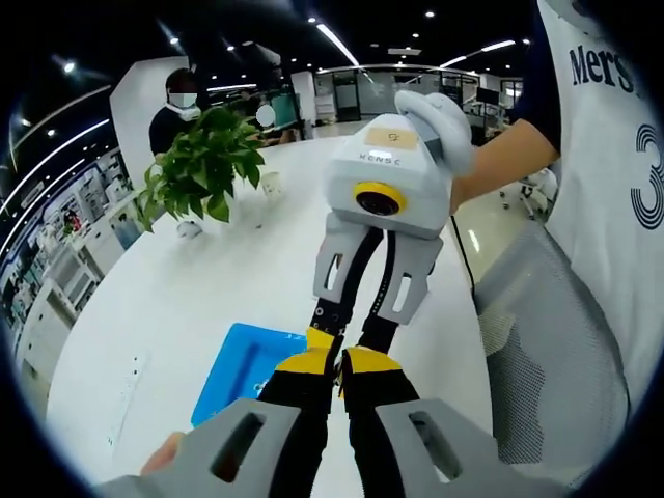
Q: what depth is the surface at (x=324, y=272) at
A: about 15.7 cm
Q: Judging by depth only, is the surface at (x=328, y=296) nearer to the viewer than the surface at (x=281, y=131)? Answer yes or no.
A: yes
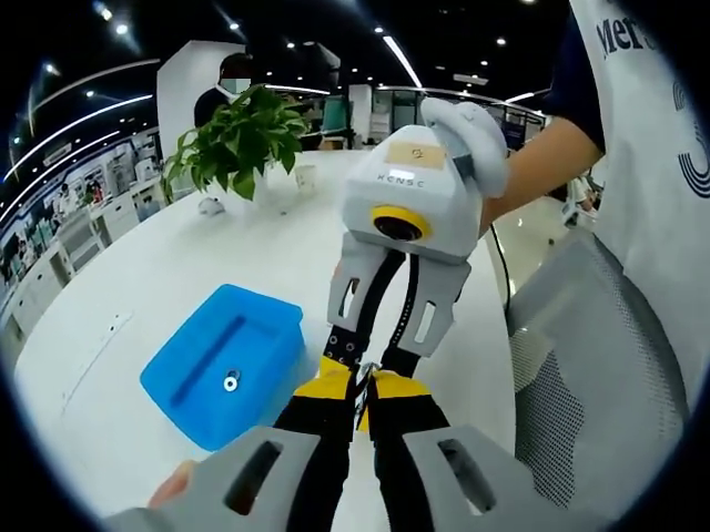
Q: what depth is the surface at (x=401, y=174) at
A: about 9.4 cm
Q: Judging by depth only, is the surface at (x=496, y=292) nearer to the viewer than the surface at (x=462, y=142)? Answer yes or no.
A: no
